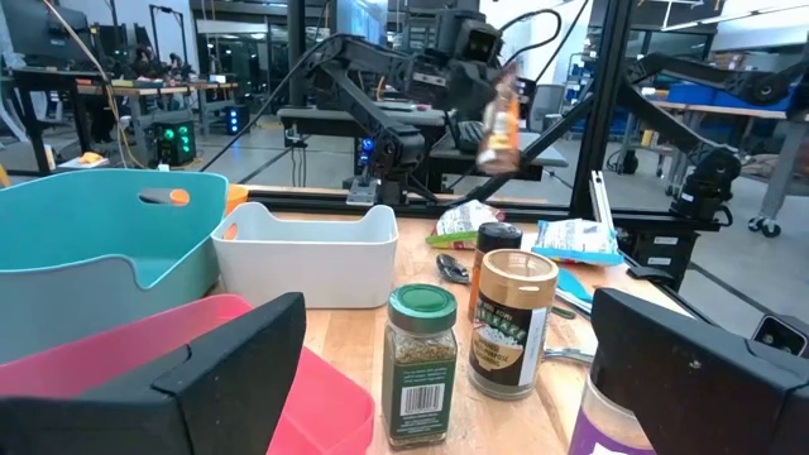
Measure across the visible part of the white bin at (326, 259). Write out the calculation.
True size ~ 17.8 cm
Edges: (216, 253), (393, 258)
Apparent size = sqrt((393 - 216)**2 + (258 - 253)**2) = 177 px
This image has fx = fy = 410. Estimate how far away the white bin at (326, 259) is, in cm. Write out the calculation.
Depth = focal length * true size / apparent size = 410 * 17.8 / 177 = 41.2 cm
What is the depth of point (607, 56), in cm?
67.8
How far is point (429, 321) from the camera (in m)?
0.246
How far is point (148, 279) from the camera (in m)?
0.476
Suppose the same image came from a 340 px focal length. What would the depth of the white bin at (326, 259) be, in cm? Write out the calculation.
Depth = focal length * true size / apparent size = 340 * 17.8 / 177 = 34.2 cm
